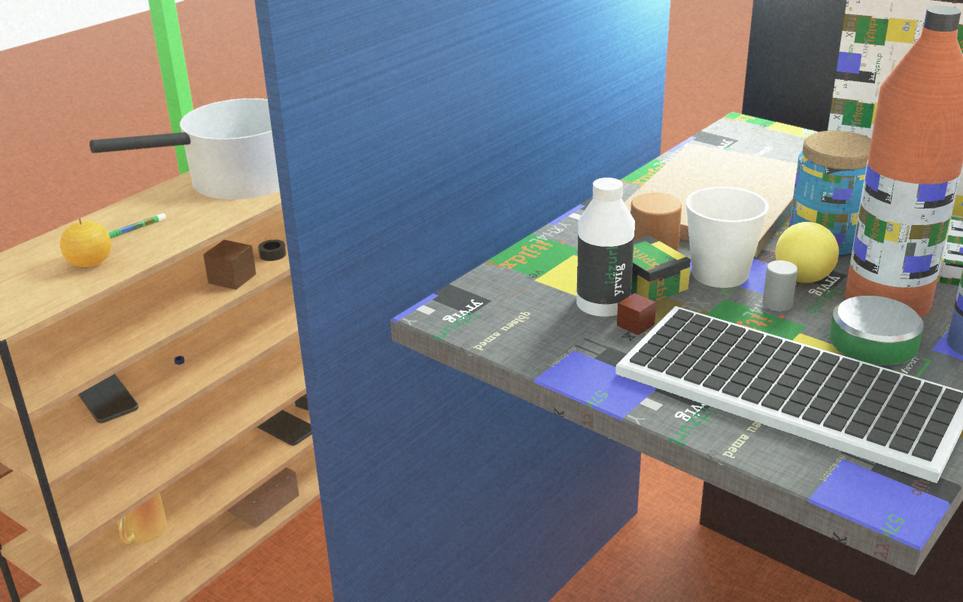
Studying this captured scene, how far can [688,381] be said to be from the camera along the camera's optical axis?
1.009m

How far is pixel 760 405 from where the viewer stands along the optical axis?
97.4cm

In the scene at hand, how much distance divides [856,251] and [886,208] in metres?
0.069

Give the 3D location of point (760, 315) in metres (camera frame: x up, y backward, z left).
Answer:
(-0.015, -1.134, -0.294)

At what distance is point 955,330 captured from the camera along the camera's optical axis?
106.0cm

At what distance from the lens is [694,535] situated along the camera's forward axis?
2.109m

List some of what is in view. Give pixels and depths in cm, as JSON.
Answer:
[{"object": "bottle", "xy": [912, 170], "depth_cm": 103.6}]

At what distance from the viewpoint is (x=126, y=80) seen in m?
4.556

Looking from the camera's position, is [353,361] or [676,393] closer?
[676,393]

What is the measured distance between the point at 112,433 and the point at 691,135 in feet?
8.662

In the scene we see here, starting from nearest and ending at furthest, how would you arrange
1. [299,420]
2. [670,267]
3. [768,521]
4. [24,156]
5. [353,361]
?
1. [670,267]
2. [353,361]
3. [768,521]
4. [299,420]
5. [24,156]

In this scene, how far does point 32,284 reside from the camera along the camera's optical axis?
1.658 metres

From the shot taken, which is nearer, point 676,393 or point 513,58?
point 676,393

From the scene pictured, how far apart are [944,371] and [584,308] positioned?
0.359 meters

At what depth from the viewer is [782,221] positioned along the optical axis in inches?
51.65

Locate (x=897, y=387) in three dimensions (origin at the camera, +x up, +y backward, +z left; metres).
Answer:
(-0.079, -0.989, -0.382)

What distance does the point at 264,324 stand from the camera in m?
2.044

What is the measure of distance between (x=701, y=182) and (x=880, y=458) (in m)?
0.544
